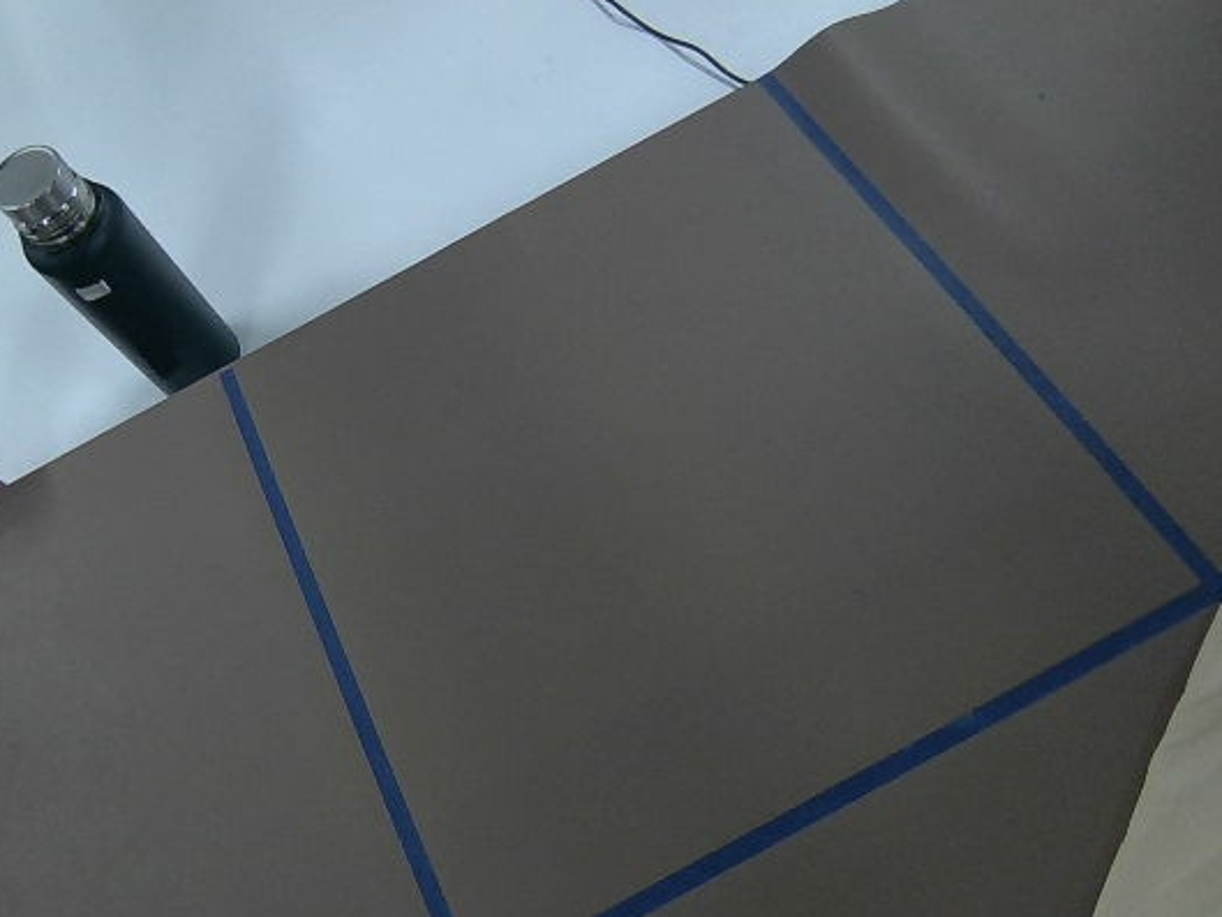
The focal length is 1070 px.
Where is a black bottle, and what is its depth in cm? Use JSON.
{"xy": [84, 241], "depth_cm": 66.3}
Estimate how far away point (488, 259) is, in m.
0.69
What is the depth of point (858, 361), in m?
0.60
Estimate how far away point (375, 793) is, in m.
0.56
